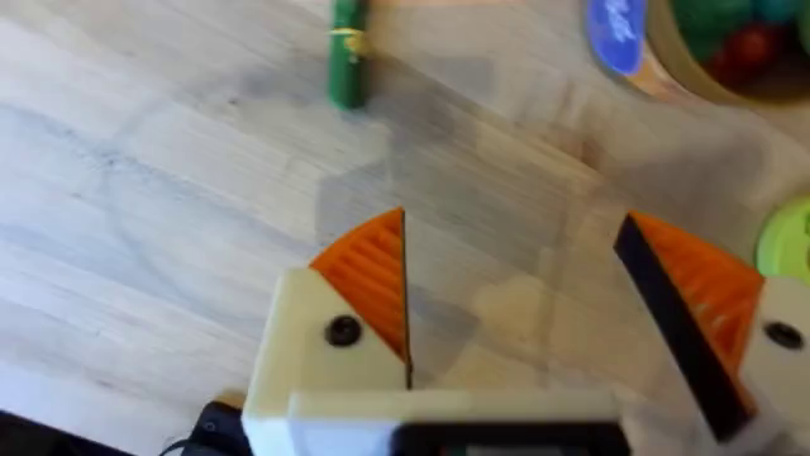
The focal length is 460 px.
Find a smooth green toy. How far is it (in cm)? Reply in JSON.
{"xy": [349, 46], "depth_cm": 29.6}
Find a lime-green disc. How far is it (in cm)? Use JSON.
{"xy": [782, 247], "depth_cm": 36.0}
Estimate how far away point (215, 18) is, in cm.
31.2
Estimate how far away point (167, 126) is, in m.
0.316
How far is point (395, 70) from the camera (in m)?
0.327
